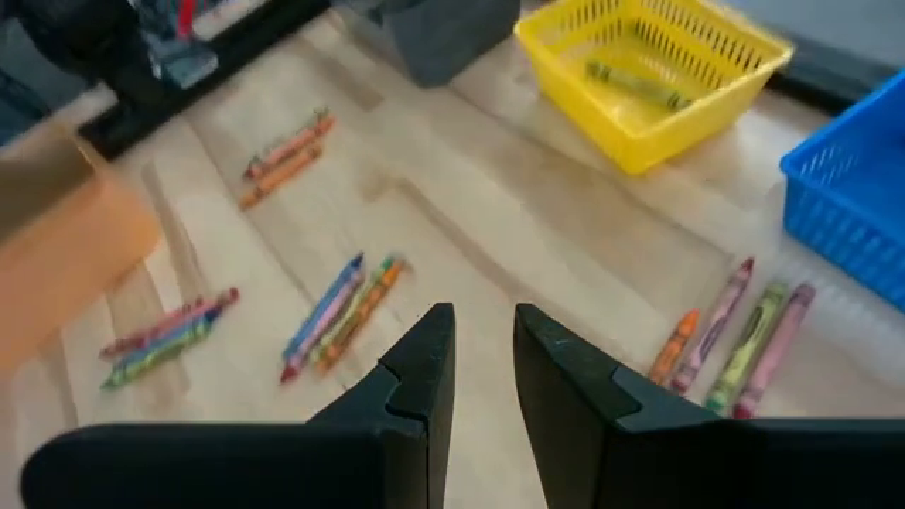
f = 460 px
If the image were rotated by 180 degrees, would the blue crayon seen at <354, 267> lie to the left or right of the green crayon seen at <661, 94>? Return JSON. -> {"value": "right"}
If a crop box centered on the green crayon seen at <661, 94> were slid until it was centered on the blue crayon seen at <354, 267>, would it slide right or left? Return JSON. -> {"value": "left"}
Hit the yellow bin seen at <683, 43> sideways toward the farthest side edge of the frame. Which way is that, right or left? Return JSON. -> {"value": "left"}
